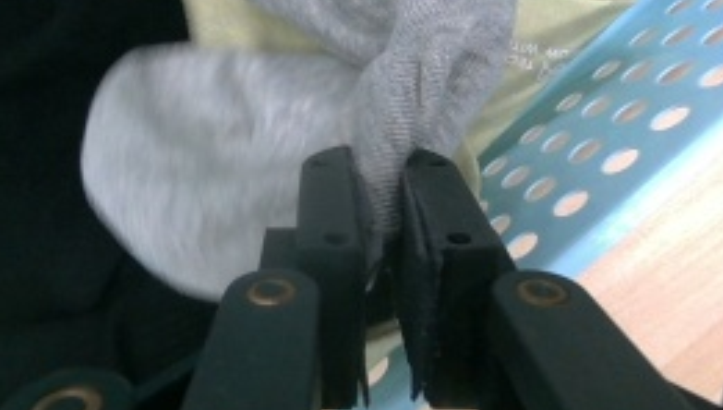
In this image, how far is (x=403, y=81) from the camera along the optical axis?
113 mm

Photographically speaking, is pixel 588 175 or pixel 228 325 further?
pixel 588 175

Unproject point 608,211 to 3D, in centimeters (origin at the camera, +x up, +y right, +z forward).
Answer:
(-0.1, 5.2, 13.2)

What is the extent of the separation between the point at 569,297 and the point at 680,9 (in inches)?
5.94

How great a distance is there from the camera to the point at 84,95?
0.17 meters

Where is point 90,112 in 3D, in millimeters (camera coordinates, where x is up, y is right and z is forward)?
(27, -79, 168)

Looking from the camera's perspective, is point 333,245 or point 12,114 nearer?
point 333,245

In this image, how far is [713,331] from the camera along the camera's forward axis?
9.37 inches

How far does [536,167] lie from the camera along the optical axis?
0.17 metres

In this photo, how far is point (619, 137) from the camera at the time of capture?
15.2 cm

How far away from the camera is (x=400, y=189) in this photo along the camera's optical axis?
109mm

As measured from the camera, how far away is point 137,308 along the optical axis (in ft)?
0.63

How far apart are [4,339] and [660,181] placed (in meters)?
0.18

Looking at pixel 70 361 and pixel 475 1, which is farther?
pixel 70 361

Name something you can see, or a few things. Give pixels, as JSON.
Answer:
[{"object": "grey sock", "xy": [361, 4]}]

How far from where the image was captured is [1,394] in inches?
6.48
